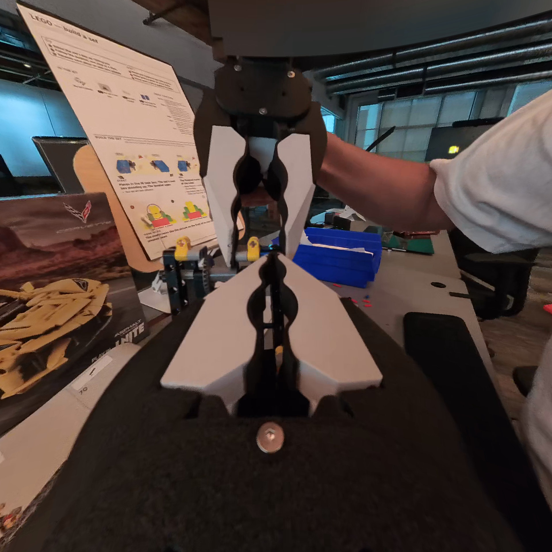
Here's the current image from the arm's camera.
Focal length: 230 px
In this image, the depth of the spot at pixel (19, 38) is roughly 108.4 inches.
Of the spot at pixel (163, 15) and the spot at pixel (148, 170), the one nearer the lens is the spot at pixel (148, 170).
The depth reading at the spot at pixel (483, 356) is 15.1 inches.
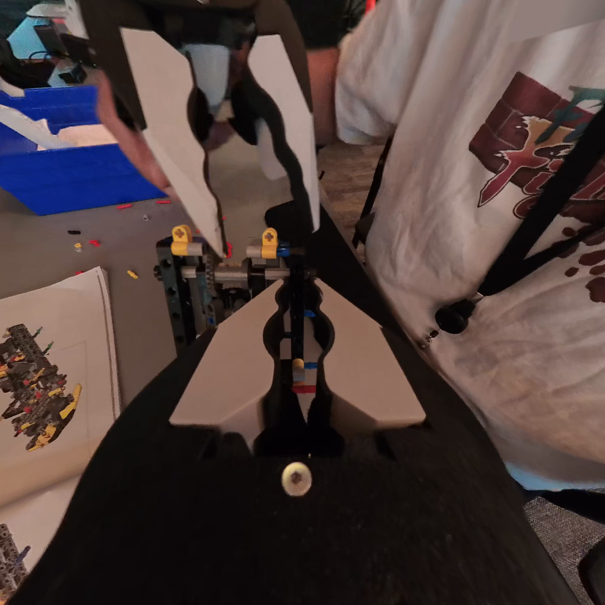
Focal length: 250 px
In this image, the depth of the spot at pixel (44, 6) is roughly 38.5 inches.
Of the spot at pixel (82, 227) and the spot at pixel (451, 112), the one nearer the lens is the spot at pixel (451, 112).
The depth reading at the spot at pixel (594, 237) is 6.6 inches.
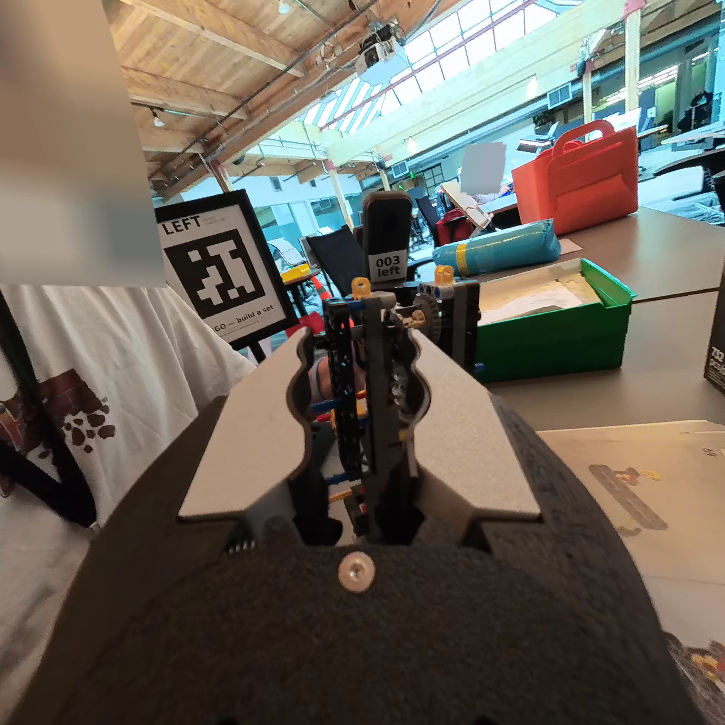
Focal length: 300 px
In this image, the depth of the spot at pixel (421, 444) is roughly 3.0 inches.
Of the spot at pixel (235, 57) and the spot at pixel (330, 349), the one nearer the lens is the spot at pixel (330, 349).
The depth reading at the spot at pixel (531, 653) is 1.6 inches.
